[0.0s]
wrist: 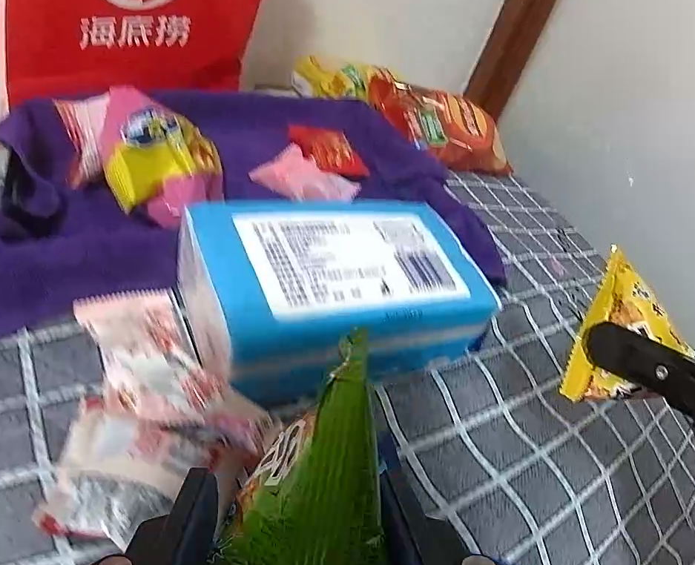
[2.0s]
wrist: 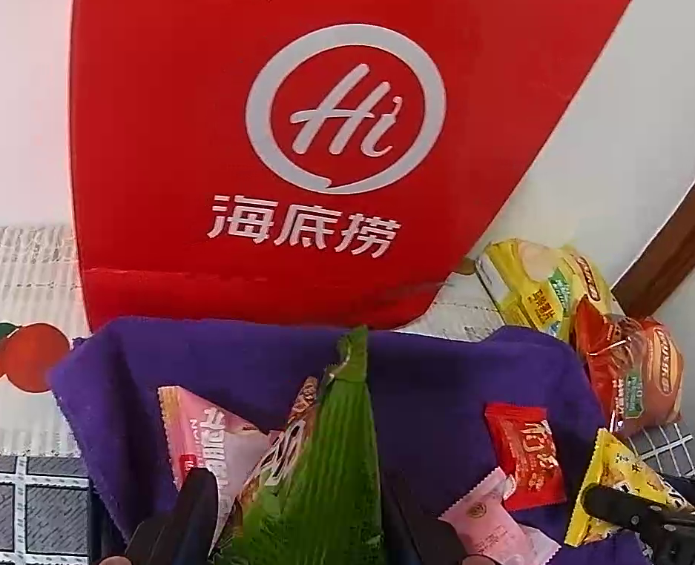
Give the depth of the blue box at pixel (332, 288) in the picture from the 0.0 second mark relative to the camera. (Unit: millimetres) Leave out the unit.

203

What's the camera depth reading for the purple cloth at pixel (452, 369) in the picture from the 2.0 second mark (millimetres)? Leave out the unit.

288

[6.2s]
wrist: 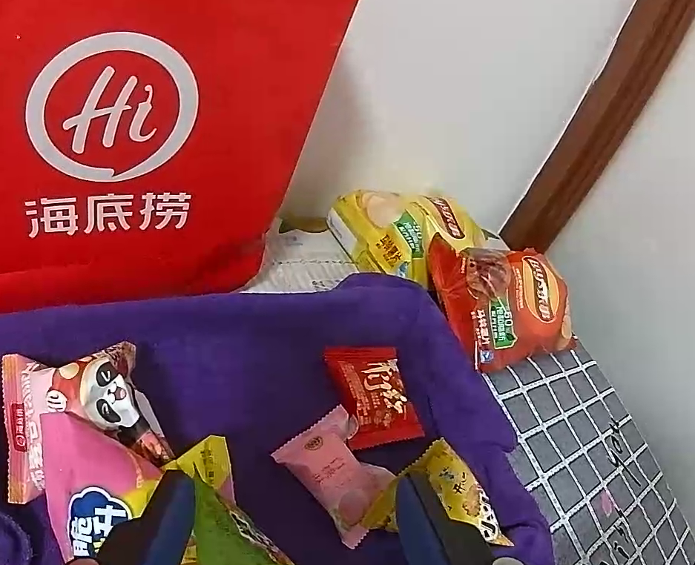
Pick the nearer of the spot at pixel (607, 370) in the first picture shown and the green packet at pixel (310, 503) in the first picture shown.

green packet at pixel (310, 503) in the first picture shown

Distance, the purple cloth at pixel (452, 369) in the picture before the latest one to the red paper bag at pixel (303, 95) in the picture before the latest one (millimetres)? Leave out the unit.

194

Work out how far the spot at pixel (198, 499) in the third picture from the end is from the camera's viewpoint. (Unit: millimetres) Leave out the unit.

86

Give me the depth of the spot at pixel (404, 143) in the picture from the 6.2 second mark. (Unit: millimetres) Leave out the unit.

471

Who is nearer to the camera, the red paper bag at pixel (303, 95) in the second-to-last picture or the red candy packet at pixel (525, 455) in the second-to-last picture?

red paper bag

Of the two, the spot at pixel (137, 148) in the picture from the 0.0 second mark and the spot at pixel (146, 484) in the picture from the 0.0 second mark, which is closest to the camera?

spot at pixel (146, 484) in the picture from the 0.0 second mark

